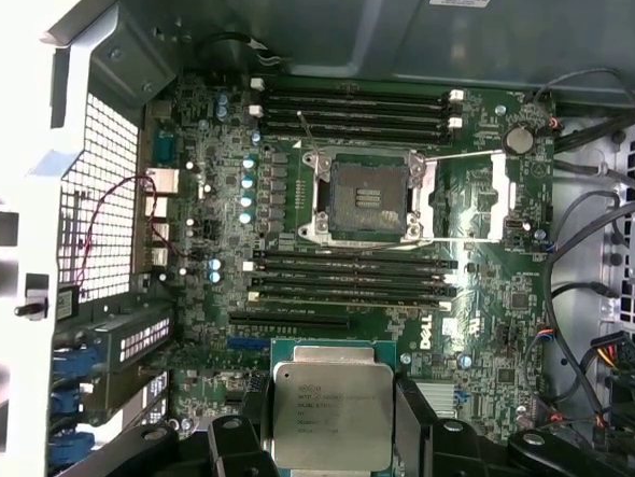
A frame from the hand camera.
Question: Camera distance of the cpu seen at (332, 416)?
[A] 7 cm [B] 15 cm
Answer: B

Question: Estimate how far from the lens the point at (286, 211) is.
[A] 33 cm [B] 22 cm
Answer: A

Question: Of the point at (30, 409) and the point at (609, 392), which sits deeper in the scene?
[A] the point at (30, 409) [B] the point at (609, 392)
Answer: B

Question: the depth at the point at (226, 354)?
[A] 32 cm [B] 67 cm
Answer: A

